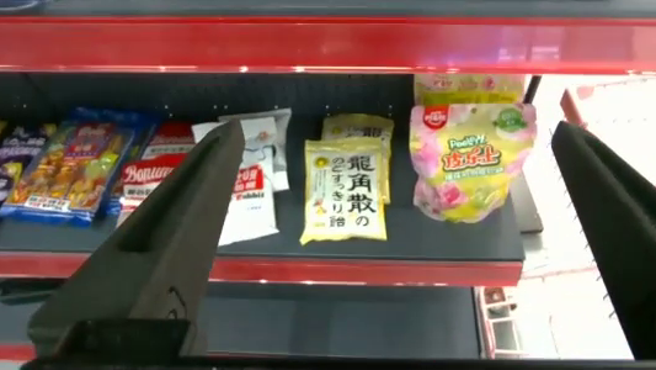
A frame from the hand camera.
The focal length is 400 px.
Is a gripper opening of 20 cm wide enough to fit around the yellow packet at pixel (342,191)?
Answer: Yes
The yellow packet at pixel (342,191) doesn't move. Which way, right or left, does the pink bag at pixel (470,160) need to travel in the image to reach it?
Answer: left
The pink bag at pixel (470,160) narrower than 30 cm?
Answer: Yes
